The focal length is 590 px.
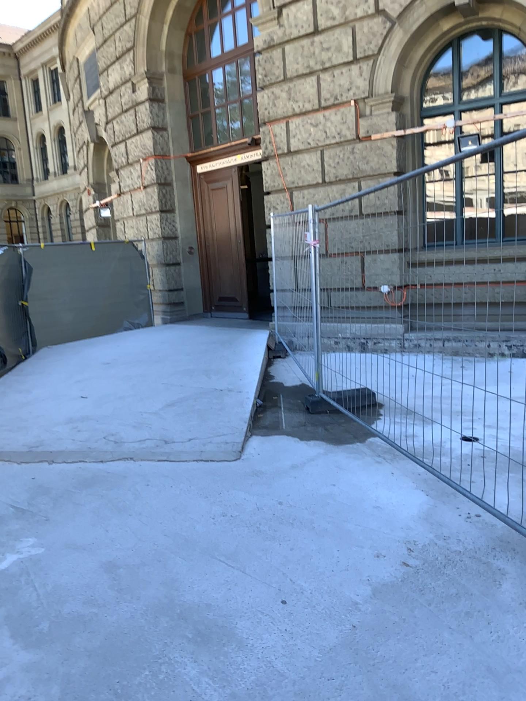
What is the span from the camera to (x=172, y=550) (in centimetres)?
299

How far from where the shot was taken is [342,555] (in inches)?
112

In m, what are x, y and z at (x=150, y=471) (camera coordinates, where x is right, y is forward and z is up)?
(-0.82, 4.23, -0.89)

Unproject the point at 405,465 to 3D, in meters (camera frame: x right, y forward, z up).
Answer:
(1.00, 4.16, -0.83)

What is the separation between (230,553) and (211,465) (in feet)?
4.59

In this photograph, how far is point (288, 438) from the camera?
486cm

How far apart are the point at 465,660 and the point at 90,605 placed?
5.04 feet

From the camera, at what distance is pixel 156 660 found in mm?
2152

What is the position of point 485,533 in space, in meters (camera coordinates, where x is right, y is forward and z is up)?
(1.14, 3.02, -0.96)

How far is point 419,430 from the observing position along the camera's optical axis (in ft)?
15.7

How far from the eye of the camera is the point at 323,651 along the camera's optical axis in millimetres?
2162

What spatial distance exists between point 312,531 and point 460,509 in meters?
0.89

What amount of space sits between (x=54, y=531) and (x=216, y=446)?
1.59 m

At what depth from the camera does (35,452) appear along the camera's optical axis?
4.75 m

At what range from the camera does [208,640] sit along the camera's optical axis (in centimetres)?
225

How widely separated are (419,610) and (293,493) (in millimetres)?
1395

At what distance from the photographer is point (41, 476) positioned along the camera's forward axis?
422 centimetres
